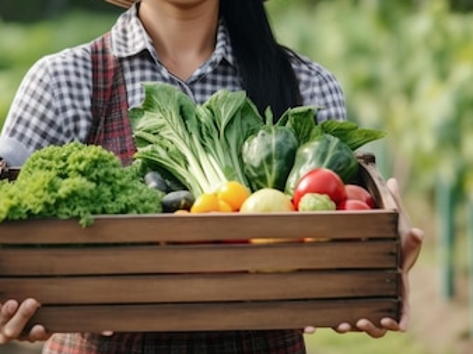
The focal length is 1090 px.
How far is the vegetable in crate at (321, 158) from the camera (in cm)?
243.0
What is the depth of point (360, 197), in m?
2.383
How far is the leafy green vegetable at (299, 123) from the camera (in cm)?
257.6
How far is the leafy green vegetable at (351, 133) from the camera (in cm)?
259.4
